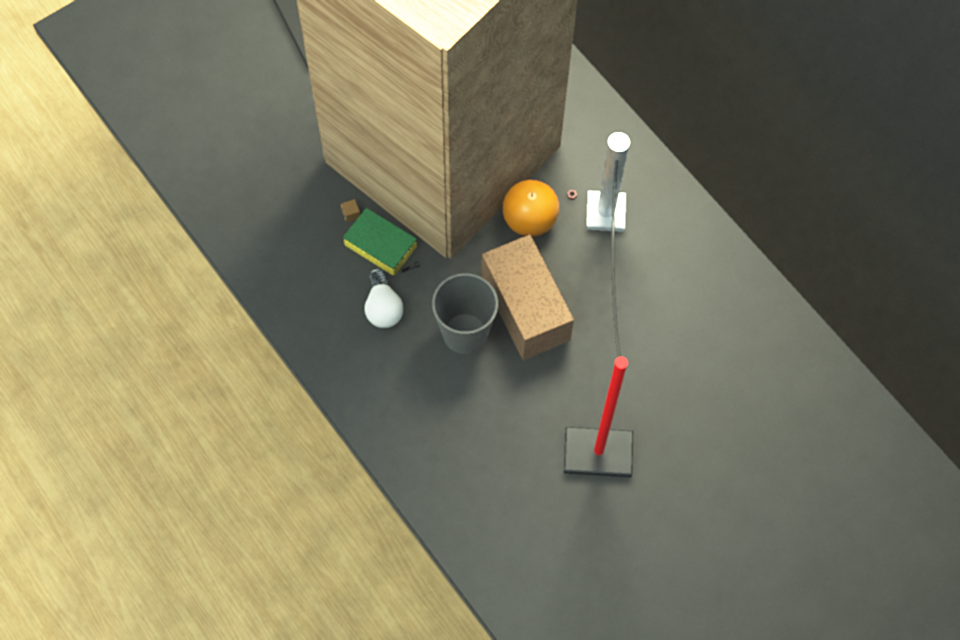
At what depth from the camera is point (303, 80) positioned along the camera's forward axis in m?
2.403

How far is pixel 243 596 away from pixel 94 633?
10.63 inches

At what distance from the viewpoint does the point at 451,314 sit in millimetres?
2230

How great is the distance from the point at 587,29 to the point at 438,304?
929mm

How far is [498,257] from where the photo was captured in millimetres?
2199

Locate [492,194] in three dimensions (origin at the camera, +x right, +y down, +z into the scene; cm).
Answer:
(1.8, -18.4, 224.4)

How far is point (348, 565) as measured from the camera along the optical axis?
2.789 m

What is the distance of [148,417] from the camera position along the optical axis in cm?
289.7

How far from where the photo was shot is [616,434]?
216.3 cm

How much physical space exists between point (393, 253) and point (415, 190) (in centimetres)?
13.0

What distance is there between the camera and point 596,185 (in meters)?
2.335

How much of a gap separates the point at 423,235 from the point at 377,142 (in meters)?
0.202

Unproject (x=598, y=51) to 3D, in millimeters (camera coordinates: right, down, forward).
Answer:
(224, -508, 2901)

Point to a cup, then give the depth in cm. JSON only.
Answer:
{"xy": [465, 311], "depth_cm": 223.8}

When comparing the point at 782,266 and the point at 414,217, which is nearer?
the point at 414,217

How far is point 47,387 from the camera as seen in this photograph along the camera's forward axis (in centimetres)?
291.9

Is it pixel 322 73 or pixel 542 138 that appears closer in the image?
pixel 322 73

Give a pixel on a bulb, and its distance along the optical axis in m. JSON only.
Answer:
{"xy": [382, 301], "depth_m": 2.196}

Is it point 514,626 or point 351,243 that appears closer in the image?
point 514,626
